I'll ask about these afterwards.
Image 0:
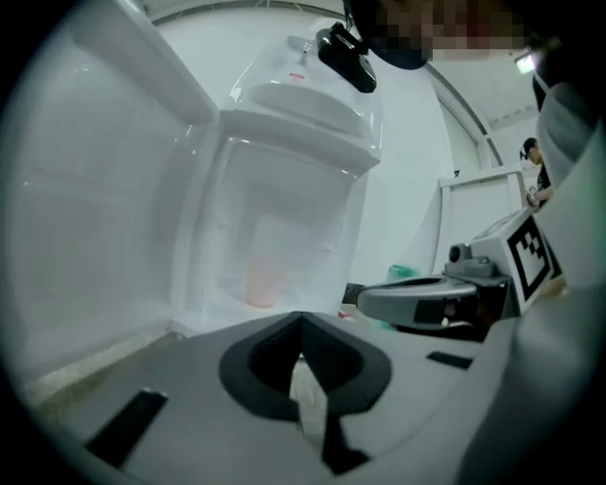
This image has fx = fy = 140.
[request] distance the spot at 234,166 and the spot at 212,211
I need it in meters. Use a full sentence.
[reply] The actual distance between the spot at 234,166 and the spot at 212,211 is close to 0.09 m.
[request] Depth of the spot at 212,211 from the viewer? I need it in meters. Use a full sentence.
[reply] In camera coordinates, the spot at 212,211 has a depth of 0.22 m.
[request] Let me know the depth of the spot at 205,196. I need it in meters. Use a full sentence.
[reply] The camera is separated from the spot at 205,196 by 0.20 m.
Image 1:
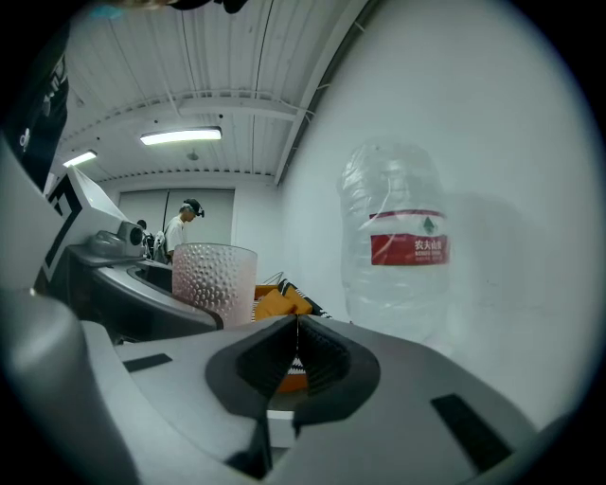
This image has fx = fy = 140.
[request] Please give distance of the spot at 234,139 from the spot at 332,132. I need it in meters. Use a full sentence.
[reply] The estimated distance from the spot at 332,132 to the spot at 234,139 is 1.73 m.
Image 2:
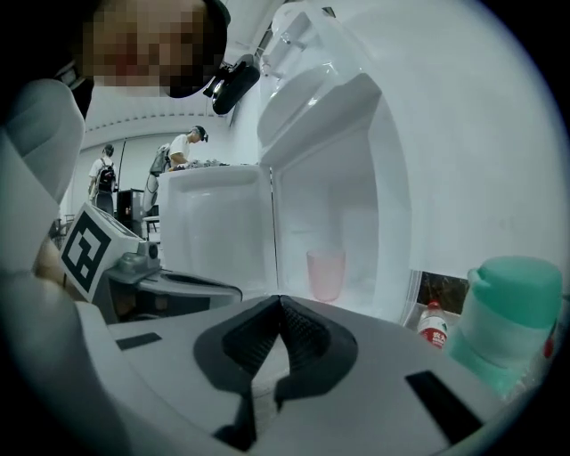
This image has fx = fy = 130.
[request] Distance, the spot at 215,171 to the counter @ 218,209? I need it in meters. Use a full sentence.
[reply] The distance from the spot at 215,171 to the counter @ 218,209 is 0.10 m.
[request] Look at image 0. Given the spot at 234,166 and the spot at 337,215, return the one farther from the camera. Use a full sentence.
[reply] Of the spot at 234,166 and the spot at 337,215, the one farther from the camera is the spot at 337,215.
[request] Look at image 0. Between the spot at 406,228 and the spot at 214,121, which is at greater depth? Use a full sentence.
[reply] Of the spot at 406,228 and the spot at 214,121, the camera is farther from the spot at 406,228.
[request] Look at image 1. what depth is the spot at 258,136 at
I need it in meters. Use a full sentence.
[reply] The camera sees the spot at 258,136 at a depth of 1.87 m.
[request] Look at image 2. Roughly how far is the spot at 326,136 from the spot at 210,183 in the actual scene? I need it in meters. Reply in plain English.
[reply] Straight-line distance, the spot at 326,136 to the spot at 210,183: 0.29 m.
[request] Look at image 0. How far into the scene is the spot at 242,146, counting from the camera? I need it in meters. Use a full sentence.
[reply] Measured from the camera, the spot at 242,146 is 0.22 m away.
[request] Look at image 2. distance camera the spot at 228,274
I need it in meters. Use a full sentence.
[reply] From where the picture was taken, the spot at 228,274 is about 0.33 m away.
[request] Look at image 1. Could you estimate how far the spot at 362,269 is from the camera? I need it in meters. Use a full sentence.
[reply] Seen from the camera, the spot at 362,269 lies at a depth of 0.28 m.
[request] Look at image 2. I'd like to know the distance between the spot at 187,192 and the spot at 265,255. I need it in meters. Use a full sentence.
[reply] The straight-line distance between the spot at 187,192 and the spot at 265,255 is 0.26 m.
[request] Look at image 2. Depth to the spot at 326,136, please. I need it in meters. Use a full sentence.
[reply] Relative to the camera, the spot at 326,136 sits at a depth of 0.18 m.
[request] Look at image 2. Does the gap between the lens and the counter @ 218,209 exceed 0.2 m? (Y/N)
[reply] Y.
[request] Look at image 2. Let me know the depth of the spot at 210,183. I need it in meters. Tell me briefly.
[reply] The depth of the spot at 210,183 is 0.31 m.
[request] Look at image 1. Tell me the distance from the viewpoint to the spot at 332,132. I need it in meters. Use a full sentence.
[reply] Looking through the camera, the spot at 332,132 is about 0.98 m away.
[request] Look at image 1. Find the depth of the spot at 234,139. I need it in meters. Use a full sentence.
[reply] Seen from the camera, the spot at 234,139 lies at a depth of 1.85 m.
